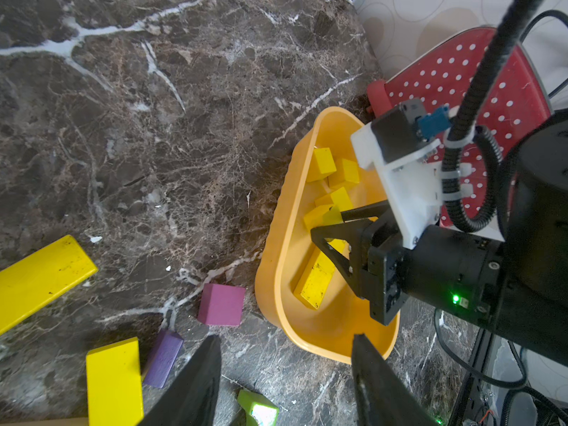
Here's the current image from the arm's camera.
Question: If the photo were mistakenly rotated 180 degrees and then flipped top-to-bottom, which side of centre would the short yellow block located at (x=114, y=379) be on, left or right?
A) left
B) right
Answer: B

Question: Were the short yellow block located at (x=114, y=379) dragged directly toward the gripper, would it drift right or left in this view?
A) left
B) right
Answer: B

